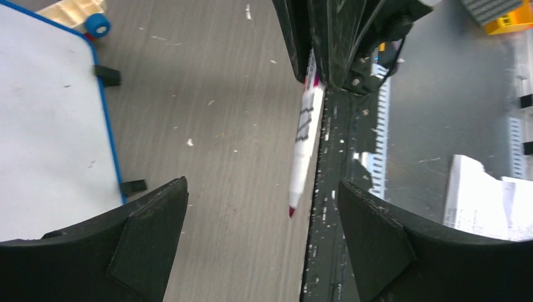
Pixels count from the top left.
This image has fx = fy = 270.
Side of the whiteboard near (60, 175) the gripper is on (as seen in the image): right
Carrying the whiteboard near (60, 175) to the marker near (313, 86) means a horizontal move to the right in the frame.
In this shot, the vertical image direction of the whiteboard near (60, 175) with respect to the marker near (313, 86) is down.
